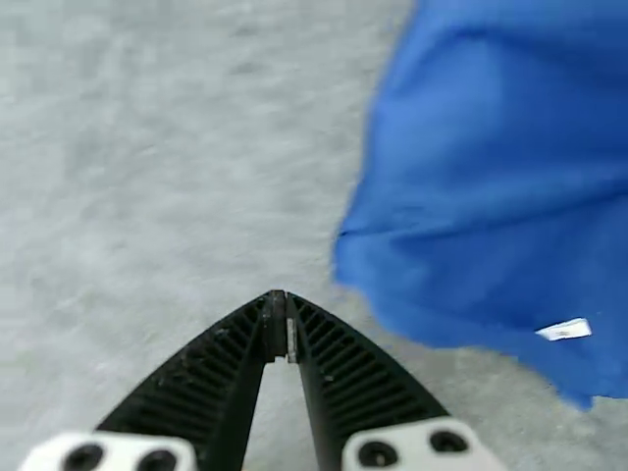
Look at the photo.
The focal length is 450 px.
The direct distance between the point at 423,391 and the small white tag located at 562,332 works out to 6 inches.
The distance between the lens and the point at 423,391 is 3 inches.
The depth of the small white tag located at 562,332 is 9 inches.
